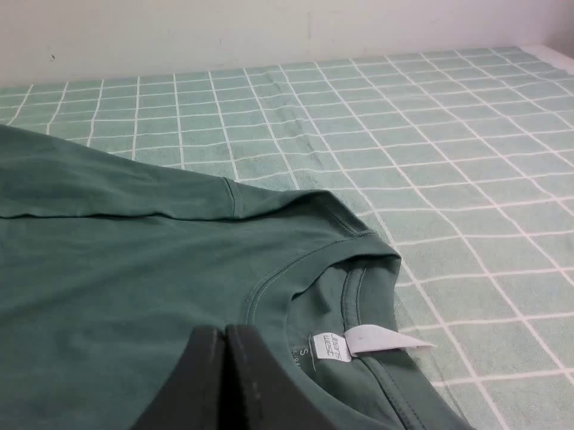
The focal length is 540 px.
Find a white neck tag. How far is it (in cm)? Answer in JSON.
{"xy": [332, 346], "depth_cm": 31.1}
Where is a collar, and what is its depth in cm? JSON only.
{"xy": [291, 274], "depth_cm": 37.1}
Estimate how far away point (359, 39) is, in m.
0.74
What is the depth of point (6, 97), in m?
0.70
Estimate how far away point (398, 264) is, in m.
0.37
